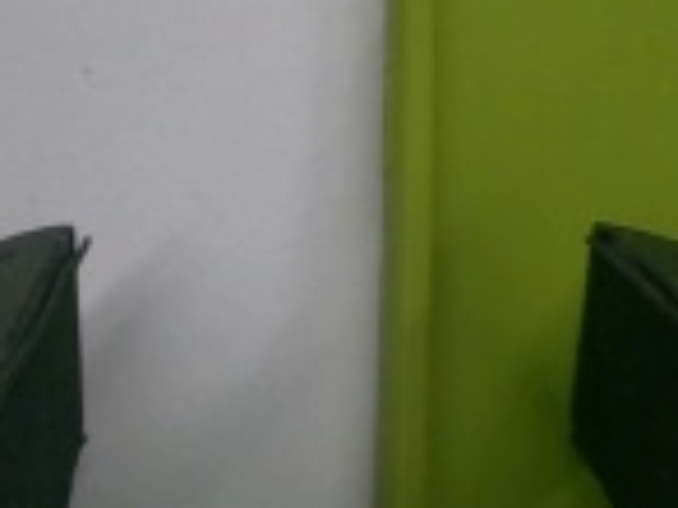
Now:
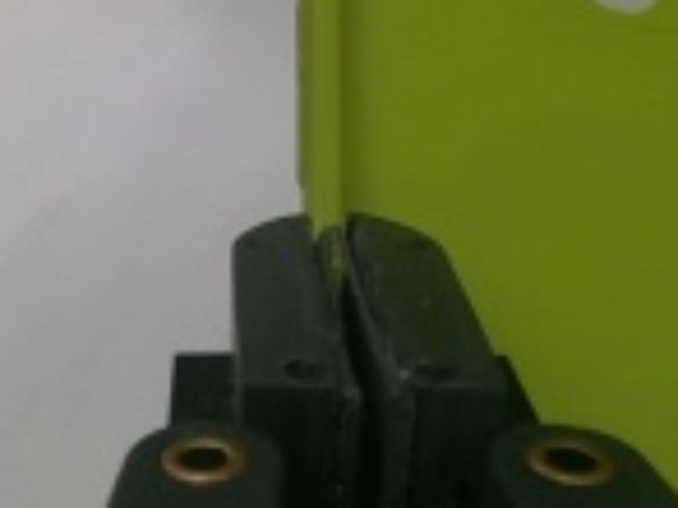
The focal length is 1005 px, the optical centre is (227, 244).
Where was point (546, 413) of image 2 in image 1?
moved
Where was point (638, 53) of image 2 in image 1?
moved
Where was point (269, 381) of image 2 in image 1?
on the gripper
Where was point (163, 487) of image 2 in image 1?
on the gripper
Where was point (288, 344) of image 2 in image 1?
on the gripper
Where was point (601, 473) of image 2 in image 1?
on the gripper
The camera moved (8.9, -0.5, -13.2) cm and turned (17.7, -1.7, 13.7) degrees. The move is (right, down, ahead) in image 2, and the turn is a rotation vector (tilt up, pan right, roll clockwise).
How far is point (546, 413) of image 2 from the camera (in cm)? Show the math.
Match in image 1: it moved, so can't triangulate
Estimated depth ≈ 9.7 cm
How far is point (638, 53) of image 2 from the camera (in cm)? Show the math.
Match in image 1: it moved, so can't triangulate
Estimated depth ≈ 12.5 cm
